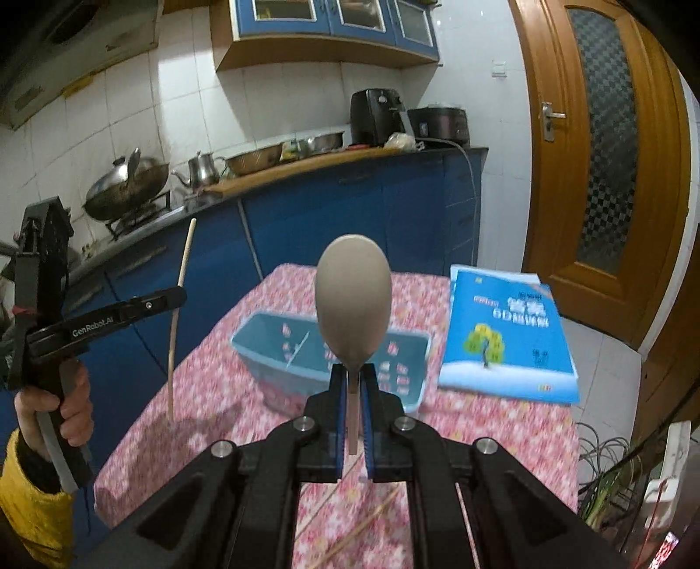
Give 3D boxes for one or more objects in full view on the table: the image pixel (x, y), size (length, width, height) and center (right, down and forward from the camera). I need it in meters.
blue book: [506, 338]; [0.265, 0.196, 0.015]; [0.245, 0.058, 0.354] m

